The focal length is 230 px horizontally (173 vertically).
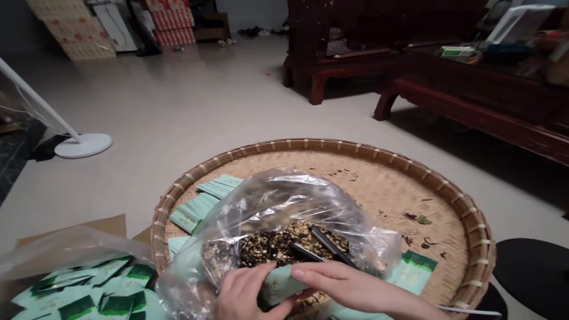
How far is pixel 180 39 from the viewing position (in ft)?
14.417

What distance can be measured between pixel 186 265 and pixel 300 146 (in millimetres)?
562

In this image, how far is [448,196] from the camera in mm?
559

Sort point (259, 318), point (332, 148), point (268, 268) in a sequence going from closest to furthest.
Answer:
point (259, 318) < point (268, 268) < point (332, 148)

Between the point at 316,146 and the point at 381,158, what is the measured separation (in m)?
0.192

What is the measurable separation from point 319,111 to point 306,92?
31.0 centimetres

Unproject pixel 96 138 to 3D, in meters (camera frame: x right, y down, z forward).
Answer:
(-1.279, -0.193, 1.536)

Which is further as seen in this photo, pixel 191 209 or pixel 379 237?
pixel 191 209

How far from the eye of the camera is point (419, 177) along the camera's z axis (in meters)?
0.624

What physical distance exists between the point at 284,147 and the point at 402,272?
54.0 centimetres

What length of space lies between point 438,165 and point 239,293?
58.90 inches

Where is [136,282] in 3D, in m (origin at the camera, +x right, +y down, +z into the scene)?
(-0.307, 0.333, 0.403)

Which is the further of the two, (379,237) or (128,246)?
(128,246)

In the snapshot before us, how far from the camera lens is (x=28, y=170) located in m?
1.322

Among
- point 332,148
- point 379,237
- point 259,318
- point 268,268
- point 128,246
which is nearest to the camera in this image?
point 259,318

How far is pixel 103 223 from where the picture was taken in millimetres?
603

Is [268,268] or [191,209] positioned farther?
[191,209]

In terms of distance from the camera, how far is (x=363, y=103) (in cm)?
209.3

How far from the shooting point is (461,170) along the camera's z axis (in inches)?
54.24

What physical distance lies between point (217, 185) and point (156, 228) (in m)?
0.227

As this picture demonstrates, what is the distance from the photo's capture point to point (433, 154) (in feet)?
4.866

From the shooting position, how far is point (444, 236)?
48.3cm

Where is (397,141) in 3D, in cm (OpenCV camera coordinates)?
(70.2, -13.4, 158.1)
